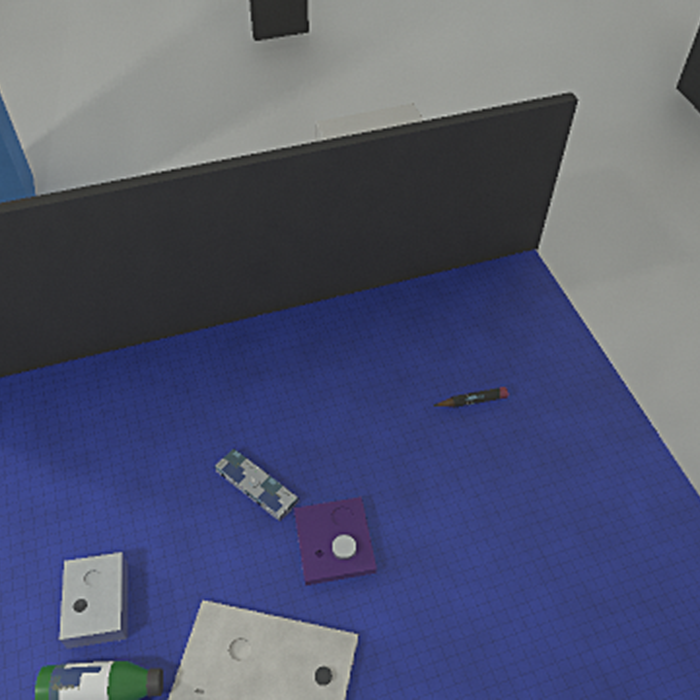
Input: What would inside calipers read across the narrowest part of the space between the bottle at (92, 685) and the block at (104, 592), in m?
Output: 0.03
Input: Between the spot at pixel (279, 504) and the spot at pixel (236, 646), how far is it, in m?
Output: 0.19
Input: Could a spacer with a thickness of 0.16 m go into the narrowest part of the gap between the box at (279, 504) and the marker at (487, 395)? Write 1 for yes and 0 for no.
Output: 1
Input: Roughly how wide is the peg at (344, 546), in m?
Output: 0.03
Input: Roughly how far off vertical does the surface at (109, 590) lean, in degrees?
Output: 89
